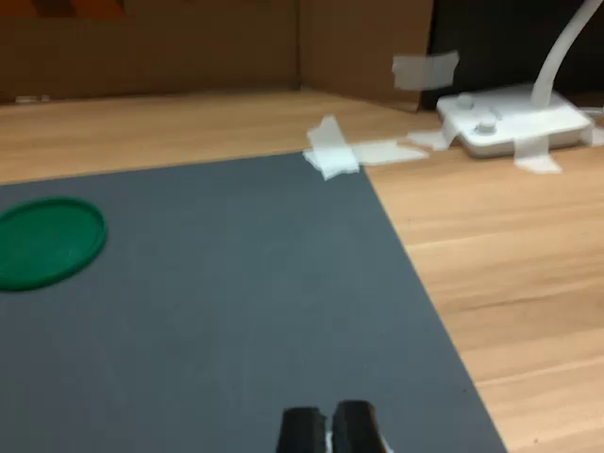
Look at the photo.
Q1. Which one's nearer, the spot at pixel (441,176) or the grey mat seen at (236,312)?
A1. grey mat seen at (236,312)

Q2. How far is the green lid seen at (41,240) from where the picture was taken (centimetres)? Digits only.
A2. 39.1

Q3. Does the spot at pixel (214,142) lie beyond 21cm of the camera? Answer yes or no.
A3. yes

